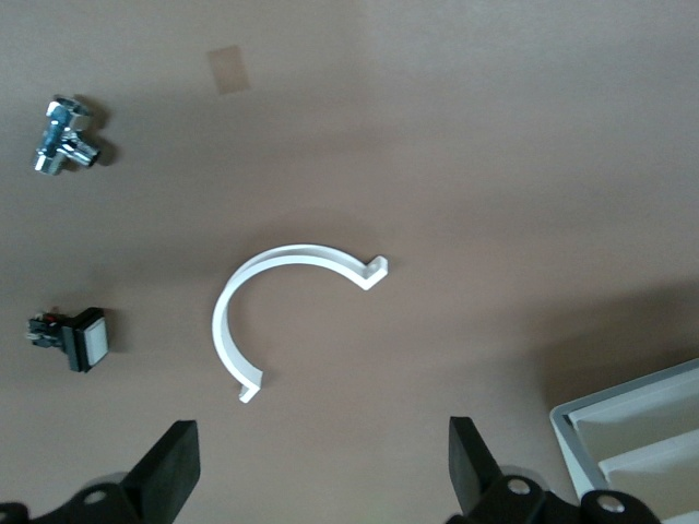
* **pixel (57,178) distance from lens (millimeters):** 329
* **depth at the small white-faced switch at pixel (76,338) (millimeters):** 363
* **the metal fitting at pixel (63,135) distance to camera (millimeters):** 301
* **farther from lens, pixel (234,84) or pixel (384,239):** pixel (384,239)
* **camera proximity pixel (618,180) vs pixel (71,58):** pixel (71,58)
